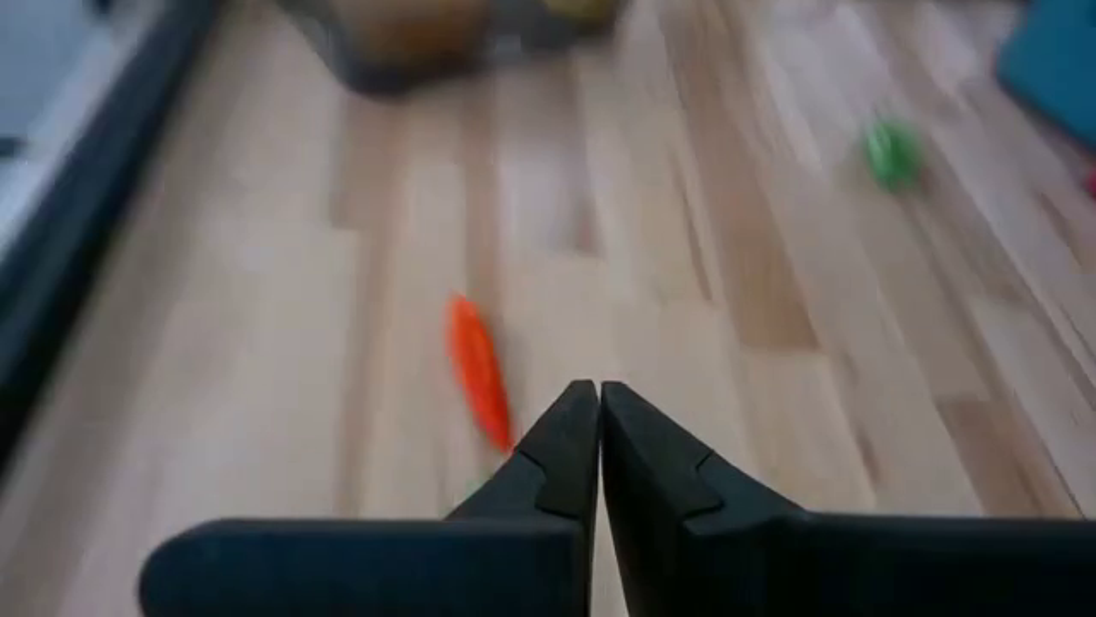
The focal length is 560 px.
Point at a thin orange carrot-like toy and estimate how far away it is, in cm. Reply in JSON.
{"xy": [482, 372], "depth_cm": 18.9}
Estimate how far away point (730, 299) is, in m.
0.24
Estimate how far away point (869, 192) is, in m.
0.29
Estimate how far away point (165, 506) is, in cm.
15.8
